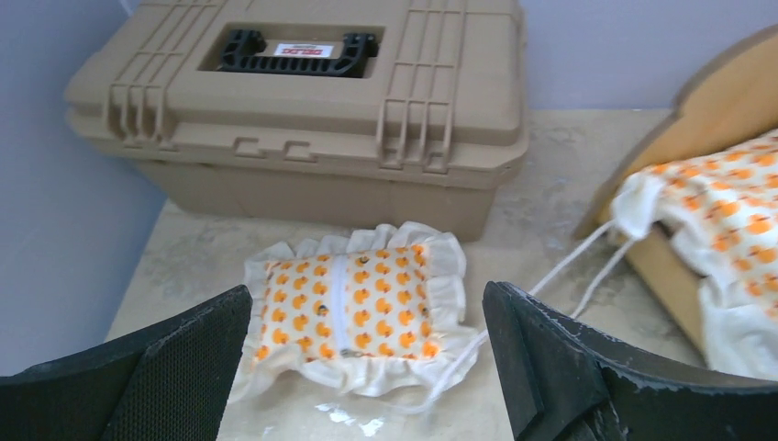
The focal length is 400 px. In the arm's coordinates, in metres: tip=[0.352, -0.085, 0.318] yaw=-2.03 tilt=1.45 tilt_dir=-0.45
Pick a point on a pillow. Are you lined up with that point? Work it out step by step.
Pillow: at (358, 312)
Where the gripper would land if lowered straight down: (408, 417)
Error right in the image: about -0.046 m
Error up in the image: about 0.086 m
Image right, in the arm's axes = (cos(yaw), sin(yaw)) = (cos(-2.03), sin(-2.03)) = (-0.443, -0.896)
Image up, in the arm's axes = (-sin(yaw), cos(yaw)) = (0.896, -0.443)
Move = error right * image right + error up * image up = -0.046 * (-0.443, -0.896) + 0.086 * (0.896, -0.443) = (0.097, 0.003) m
Goal = tip + move = (0.352, -0.085) + (0.097, 0.003) = (0.449, -0.082) m
Length of the move = sqrt(0.097^2 + 0.003^2) = 0.097 m
Lined up (within 0.02 m)? 0.097 >= 0.02, so no
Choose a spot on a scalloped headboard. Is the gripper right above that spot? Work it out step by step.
Scalloped headboard: at (725, 112)
Where the gripper would land if lowered straight down: (408, 417)
Error right in the image: about 0.289 m
Error up in the image: about 0.211 m
Image right, in the arm's axes = (cos(yaw), sin(yaw)) = (cos(-2.03), sin(-2.03)) = (-0.443, -0.896)
Image up, in the arm's axes = (-sin(yaw), cos(yaw)) = (0.896, -0.443)
Move = error right * image right + error up * image up = 0.289 * (-0.443, -0.896) + 0.211 * (0.896, -0.443) = (0.061, -0.352) m
Goal = tip + move = (0.352, -0.085) + (0.061, -0.352) = (0.413, -0.437) m
Length of the move = sqrt(0.061^2 + (-0.352)^2) = 0.357 m
Lined up (within 0.02 m)? 0.357 >= 0.02, so no
